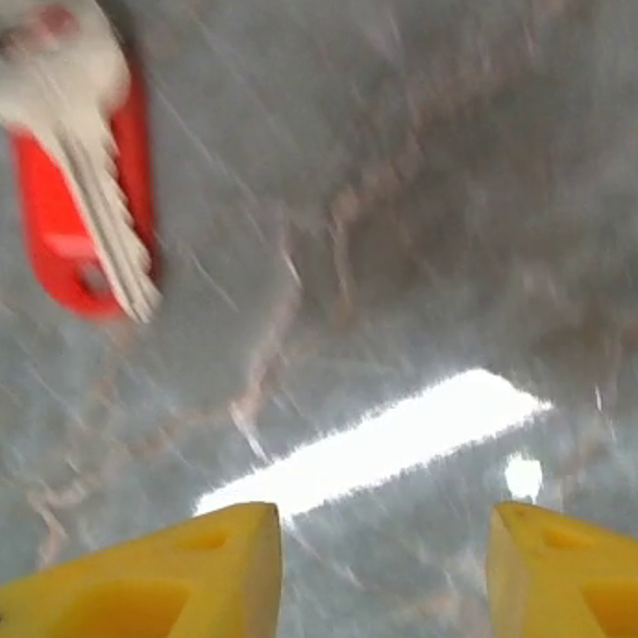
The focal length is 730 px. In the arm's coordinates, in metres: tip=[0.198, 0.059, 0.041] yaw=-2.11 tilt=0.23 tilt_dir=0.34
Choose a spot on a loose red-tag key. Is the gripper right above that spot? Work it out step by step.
Loose red-tag key: at (71, 185)
Where the gripper would land: (417, 415)
Gap right in the picture ≈ -0.055 m
Gap up in the picture ≈ 0.039 m
Picture right, in the arm's axes = (cos(yaw), sin(yaw)) = (cos(-2.11), sin(-2.11)) = (-0.513, -0.858)
Picture up, in the arm's axes = (-sin(yaw), cos(yaw)) = (0.858, -0.513)
Move = gap right * picture right + gap up * picture up = -0.055 * (-0.513, -0.858) + 0.039 * (0.858, -0.513) = (0.062, 0.027) m
New position = tip + move = (0.198, 0.059) + (0.062, 0.027) = (0.260, 0.086) m
Length of the move = sqrt(0.062^2 + 0.027^2) = 0.068 m
Lined up (within 0.02 m)? 0.068 >= 0.02, so no
